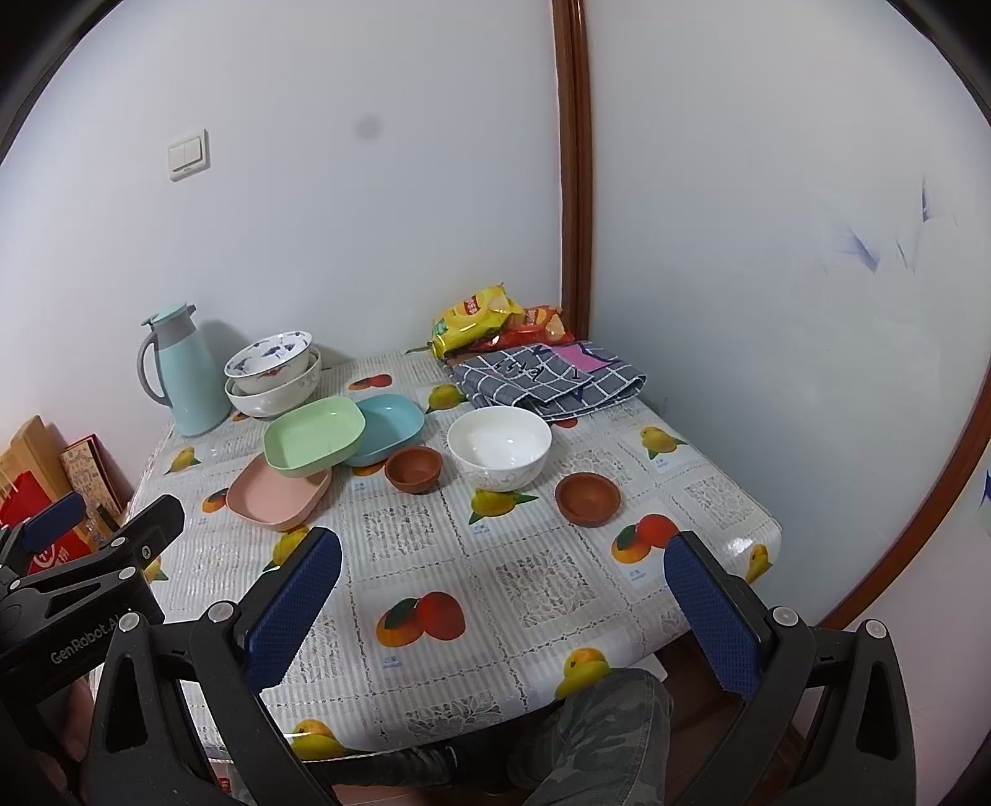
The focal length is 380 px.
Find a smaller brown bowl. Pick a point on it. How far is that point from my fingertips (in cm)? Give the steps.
Where the fingertips would meet: pixel (506, 528), depth ≈ 12.9 cm
Smaller brown bowl: pixel (586, 499), depth ≈ 41.9 cm
Forward = object depth - fingertip depth = 41.9 - 12.9 = 29.0 cm
Right of the fingertips ≈ 9.3 cm
Down from the fingertips ≈ 5.0 cm
Straight-line distance = √(forward² + right² + down²) = √(29.0² + 9.3² + 5.0²) = 30.9 cm
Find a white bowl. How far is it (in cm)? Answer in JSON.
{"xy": [500, 446], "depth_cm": 48.0}
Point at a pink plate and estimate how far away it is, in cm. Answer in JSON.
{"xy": [263, 496], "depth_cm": 43.1}
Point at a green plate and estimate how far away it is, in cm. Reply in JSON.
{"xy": [318, 434], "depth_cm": 48.6}
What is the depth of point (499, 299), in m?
0.69
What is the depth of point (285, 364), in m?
0.55
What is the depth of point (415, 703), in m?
0.24
